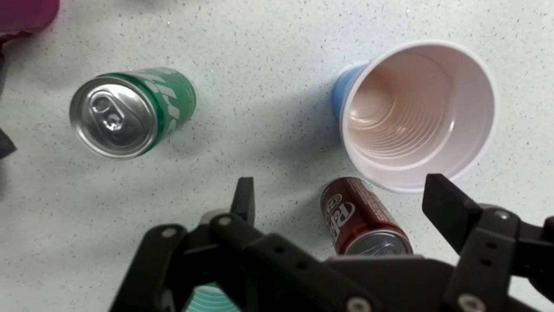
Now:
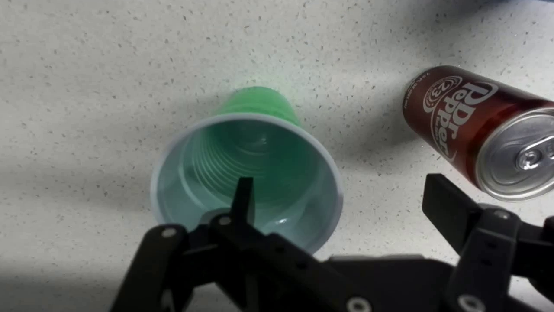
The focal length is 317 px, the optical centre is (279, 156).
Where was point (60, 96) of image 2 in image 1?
[70, 259]
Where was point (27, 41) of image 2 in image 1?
[42, 230]
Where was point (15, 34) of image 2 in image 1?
[34, 228]
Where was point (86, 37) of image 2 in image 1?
[80, 218]
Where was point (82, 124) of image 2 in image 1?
[89, 273]
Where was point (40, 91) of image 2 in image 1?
[56, 259]
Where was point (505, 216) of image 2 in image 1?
on the gripper
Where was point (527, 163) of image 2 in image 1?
hidden
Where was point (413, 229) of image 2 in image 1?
hidden
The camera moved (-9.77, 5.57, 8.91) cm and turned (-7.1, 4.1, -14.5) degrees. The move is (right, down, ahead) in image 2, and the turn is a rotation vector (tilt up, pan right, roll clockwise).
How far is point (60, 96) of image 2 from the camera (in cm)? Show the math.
Same point in image 1: (70, 259)
Lens distortion: small
Corrected for the turn = (70, 259) rotated by (7.1, -4.1, 14.5) degrees = (26, 162)
Disparity in y = 162 - 96 = 66 px
Pixels from centre = 162 - 156 = 6 px
Depth = (focal length * move down - pixels from centre * move ahead) / disparity = (317 * 5.57 - 6 * 8.91) / 66 = (1765.69 - 53.46) / 66 = 1712.23 / 66 = 25.9 cm
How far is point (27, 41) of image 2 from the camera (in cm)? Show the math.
Same point in image 1: (42, 230)
Lens distortion: small
Corrected for the turn = (42, 230) rotated by (7.1, -4.1, 14.5) degrees = (1, 126)
Disparity in y = 126 - 41 = 85 px
Pixels from centre = 126 - 156 = -30 px
Depth = (focal length * move down - pixels from centre * move ahead) / disparity = (317 * 5.57 - (-30) * 8.91) / 85 = (1765.69 - (-267.3)) / 85 = 2032.99 / 85 = 23.9 cm
